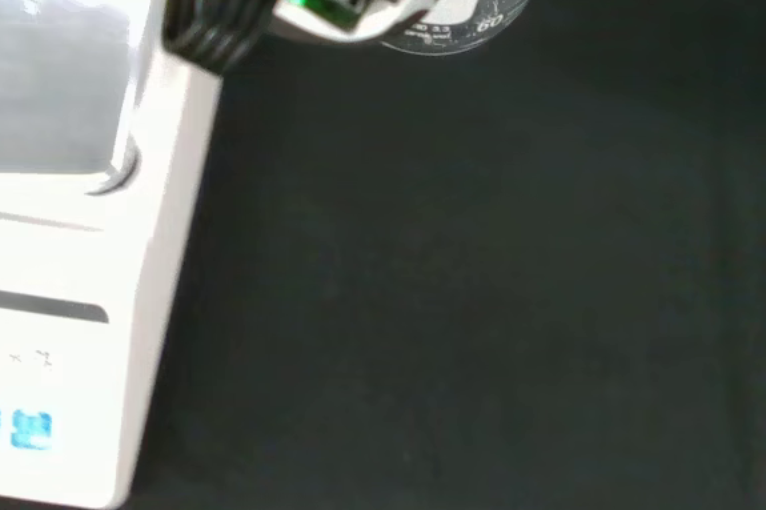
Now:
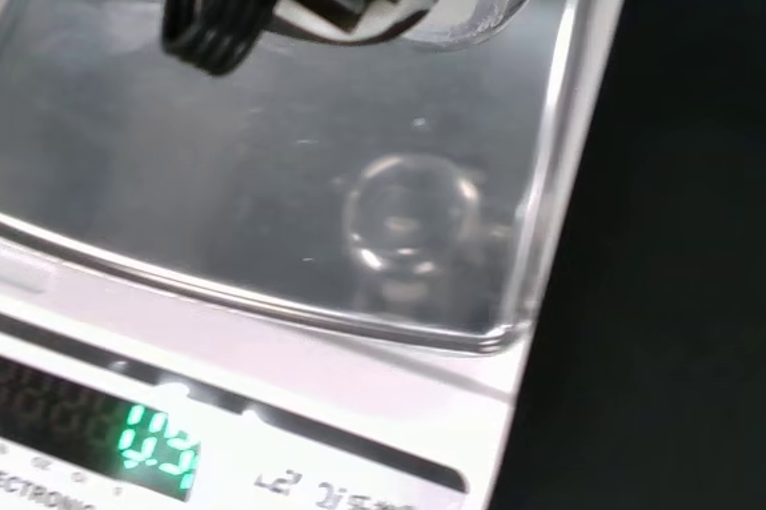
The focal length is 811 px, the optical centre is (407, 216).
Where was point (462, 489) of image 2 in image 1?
[106, 318]
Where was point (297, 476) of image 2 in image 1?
out of view
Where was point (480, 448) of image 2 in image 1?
[118, 280]
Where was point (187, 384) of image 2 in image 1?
out of view
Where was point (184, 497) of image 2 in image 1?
out of view
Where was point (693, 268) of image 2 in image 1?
[323, 116]
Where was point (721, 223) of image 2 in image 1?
[340, 73]
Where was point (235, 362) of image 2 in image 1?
out of view
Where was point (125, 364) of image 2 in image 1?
out of view
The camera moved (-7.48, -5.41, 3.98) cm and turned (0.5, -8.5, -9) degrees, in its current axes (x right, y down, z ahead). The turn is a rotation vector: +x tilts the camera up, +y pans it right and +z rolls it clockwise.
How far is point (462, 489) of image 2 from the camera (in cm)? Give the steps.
Match in image 1: (106, 318)
Lens distortion: small
With the camera's turn undone = (106, 318) rotated by (-0.5, 8.5, 9) degrees = (224, 283)
Parallax in x = 224 − 462 = -238 px
Pixels from centre = 224 − 407 = -183 px
Depth = (focal length × move right − pixels from centre × move ahead) / parallax = (811 × (-7.48) − (-183) × 3.98) / (-238) = (-6066.28 − (-728.34)) / (-238) = -5337.94 / (-238) = 22.4 cm
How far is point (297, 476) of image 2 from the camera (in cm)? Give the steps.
Match in image 1: out of view, so can't triangulate
Depth ≈ 23.4 cm
